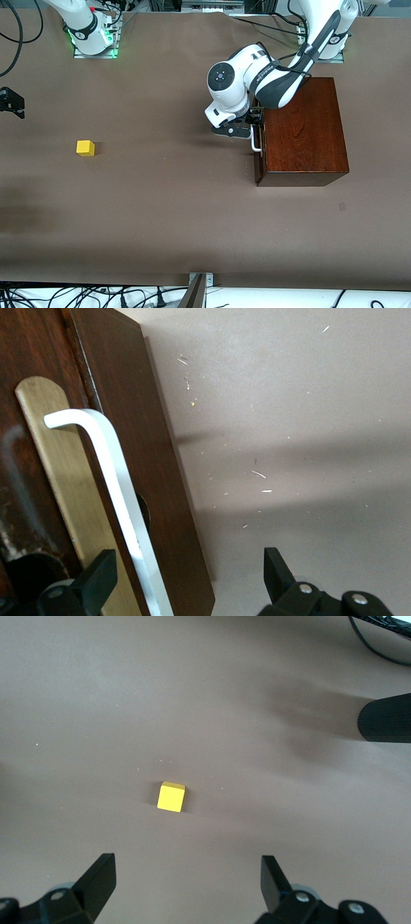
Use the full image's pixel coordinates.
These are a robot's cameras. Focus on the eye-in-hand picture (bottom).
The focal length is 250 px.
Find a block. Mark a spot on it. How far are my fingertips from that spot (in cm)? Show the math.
Where the fingertips would meet: at (190, 861), depth ≈ 16.4 cm
Block: at (171, 797), depth ≈ 51.6 cm
Ahead = object depth - fingertip depth = 51.6 - 16.4 = 35.2 cm
Right of the fingertips ≈ -6.2 cm
Down from the fingertips ≈ -0.4 cm
Distance = √(ahead² + right² + down²) = √(35.2² + (-6.2)² + (-0.4)²) = 35.7 cm
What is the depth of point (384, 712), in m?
0.469
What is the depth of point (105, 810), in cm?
55.9
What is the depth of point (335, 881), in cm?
62.2
